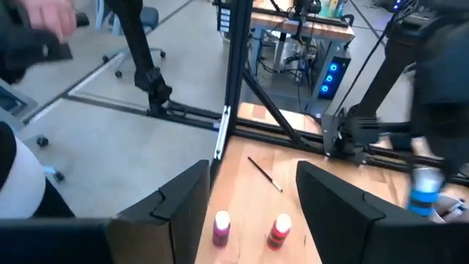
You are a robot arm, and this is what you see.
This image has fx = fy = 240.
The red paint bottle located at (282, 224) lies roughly 386 millimeters from the fingertips.
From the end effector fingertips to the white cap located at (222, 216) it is 369 millimeters.
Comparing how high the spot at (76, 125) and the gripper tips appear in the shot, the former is higher.
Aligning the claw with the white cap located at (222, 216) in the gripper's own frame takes 31 millimeters left and 254 millimeters down.
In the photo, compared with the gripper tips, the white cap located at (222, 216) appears lower.
